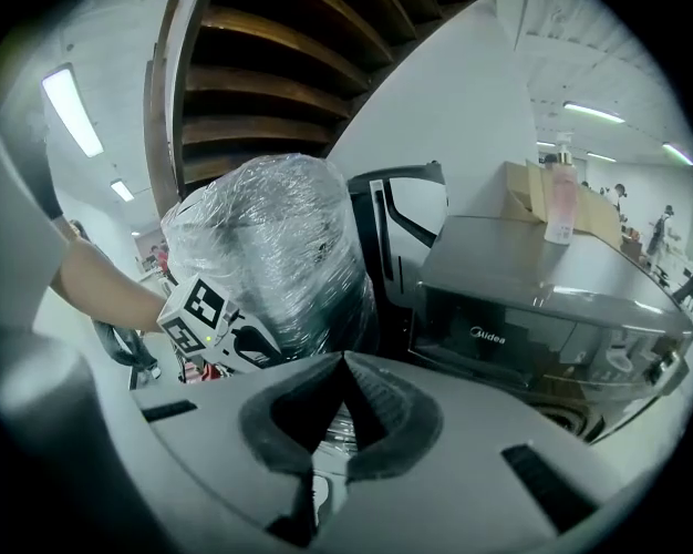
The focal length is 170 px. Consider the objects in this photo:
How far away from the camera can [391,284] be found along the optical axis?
1.014 metres

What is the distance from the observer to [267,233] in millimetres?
283

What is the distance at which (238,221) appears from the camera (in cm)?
25.1

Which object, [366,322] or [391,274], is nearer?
[366,322]

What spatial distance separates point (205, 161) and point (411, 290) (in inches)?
59.48

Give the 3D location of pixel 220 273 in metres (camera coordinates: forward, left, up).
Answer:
(0.274, 0.241, 0.006)

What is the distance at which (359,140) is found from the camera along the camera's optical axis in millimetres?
1145

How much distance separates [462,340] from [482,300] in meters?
0.069

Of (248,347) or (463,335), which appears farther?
(248,347)

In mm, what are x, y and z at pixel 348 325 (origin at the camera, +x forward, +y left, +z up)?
(519, -5, -154)

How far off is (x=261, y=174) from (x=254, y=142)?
98.0cm

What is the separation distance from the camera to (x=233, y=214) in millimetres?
244

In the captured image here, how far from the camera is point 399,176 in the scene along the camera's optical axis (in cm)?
73.0

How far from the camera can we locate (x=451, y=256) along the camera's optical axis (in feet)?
0.839

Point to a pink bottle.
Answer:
[562,201]

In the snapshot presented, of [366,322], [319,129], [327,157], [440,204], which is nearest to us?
[366,322]

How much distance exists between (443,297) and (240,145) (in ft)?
4.333

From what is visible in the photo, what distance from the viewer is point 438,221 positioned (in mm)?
781
